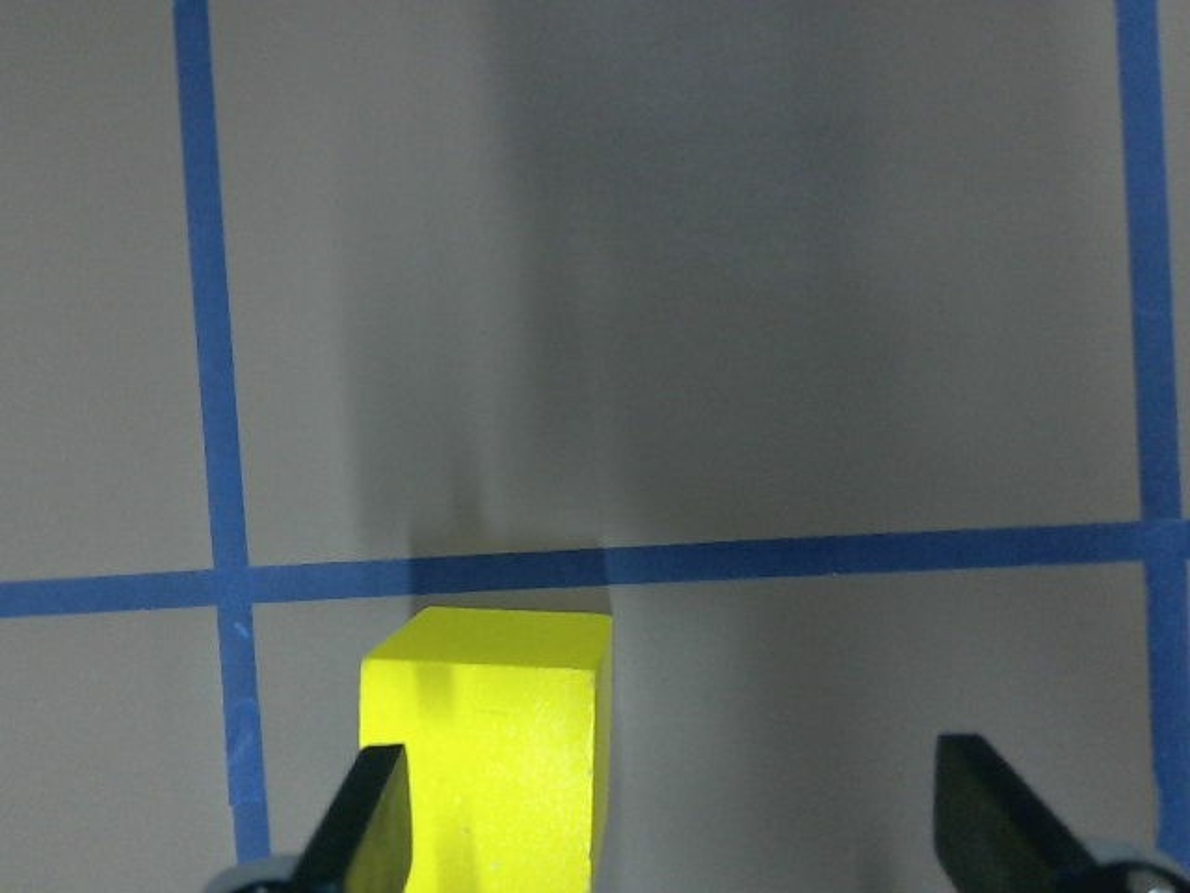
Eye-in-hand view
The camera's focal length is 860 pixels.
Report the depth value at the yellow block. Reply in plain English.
17.6 cm.
